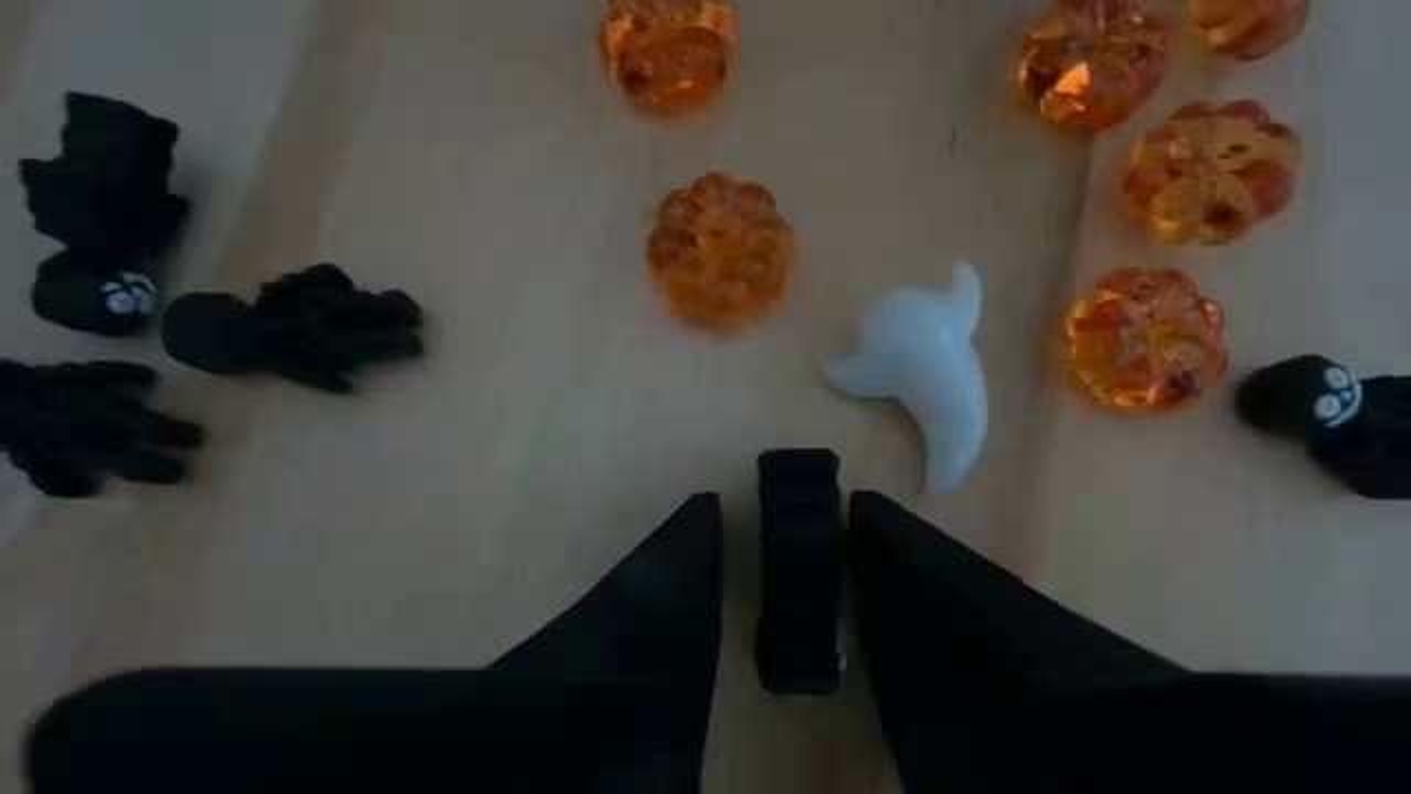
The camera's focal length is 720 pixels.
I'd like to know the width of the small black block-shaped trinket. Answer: around 0.01 m
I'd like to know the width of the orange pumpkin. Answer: around 0.02 m
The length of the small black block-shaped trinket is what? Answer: around 0.03 m
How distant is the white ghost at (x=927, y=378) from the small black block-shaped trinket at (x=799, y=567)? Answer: around 0.03 m
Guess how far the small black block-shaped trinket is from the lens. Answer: around 0.10 m
